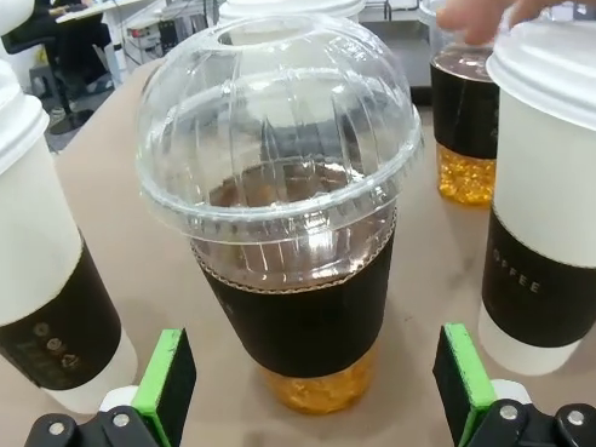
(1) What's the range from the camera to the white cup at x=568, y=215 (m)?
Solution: approx. 0.134 meters
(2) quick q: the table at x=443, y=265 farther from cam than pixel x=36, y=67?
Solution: no
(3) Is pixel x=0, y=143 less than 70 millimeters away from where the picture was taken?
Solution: no
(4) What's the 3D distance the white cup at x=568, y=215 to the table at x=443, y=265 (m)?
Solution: approx. 0.145 meters
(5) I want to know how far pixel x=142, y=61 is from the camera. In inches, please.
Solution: approx. 107.1 inches
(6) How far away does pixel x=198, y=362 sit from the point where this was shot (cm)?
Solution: approx. 24.2 centimeters
